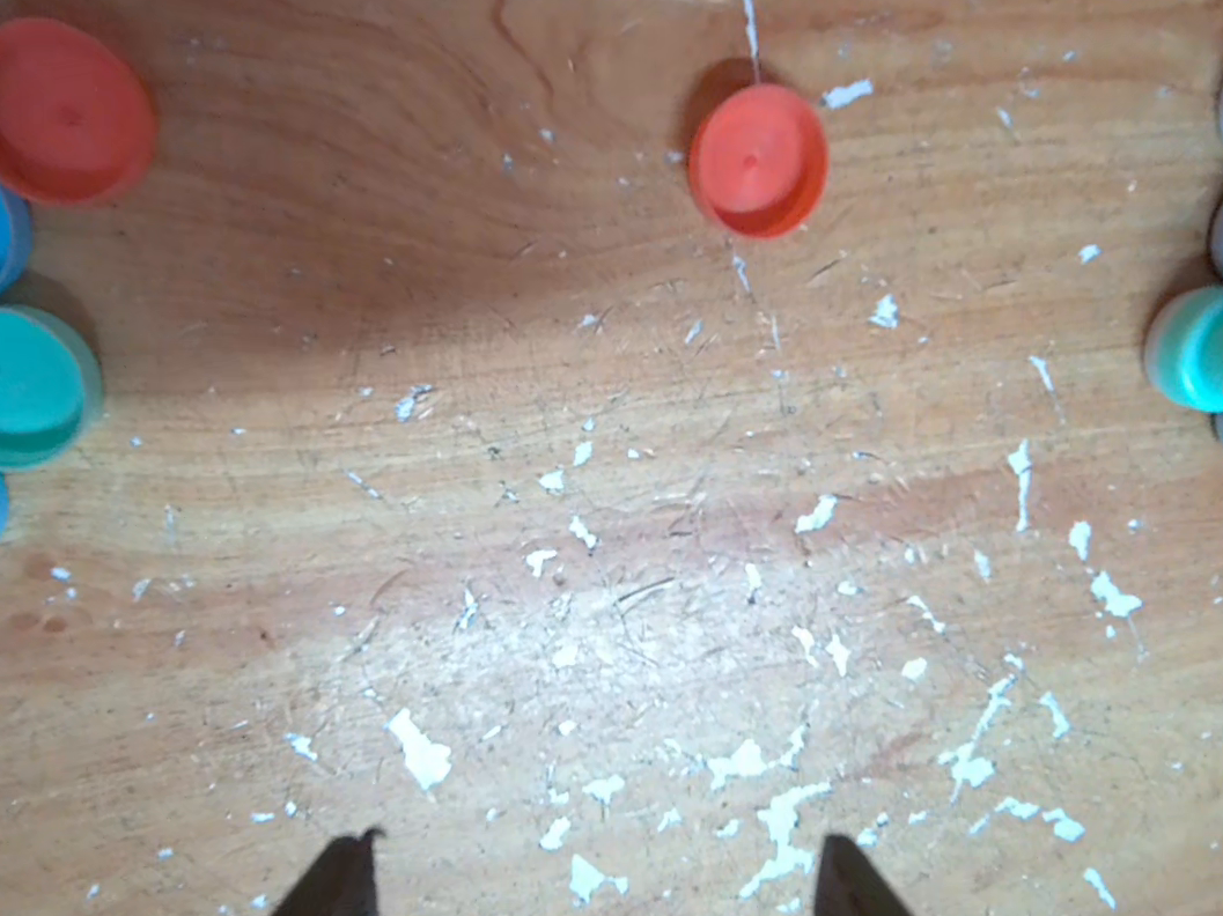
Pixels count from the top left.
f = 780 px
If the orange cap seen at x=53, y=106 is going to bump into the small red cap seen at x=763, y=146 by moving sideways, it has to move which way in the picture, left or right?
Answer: Right
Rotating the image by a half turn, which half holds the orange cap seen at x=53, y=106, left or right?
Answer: Right
